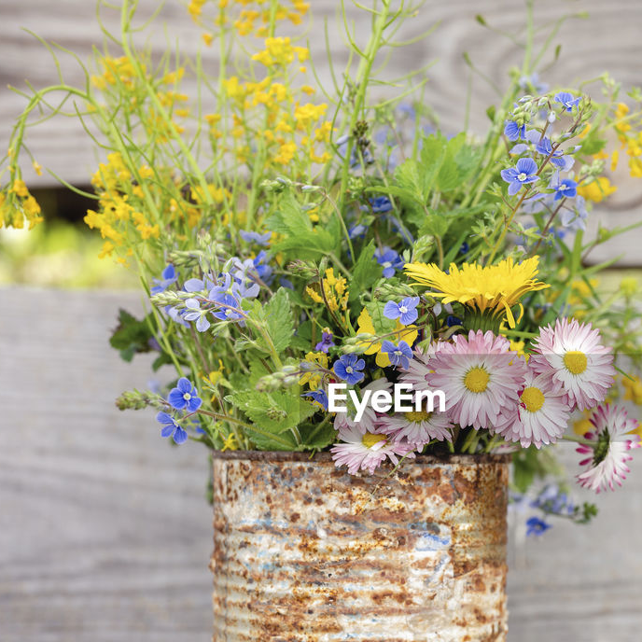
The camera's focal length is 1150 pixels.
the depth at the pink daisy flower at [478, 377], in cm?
37.8
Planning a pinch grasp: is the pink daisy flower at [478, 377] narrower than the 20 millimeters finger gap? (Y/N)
N
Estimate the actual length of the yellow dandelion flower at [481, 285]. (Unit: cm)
4.5
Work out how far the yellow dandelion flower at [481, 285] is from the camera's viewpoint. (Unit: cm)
37.1
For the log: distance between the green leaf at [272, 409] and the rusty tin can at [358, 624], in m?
0.081
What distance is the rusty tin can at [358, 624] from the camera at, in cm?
39.8
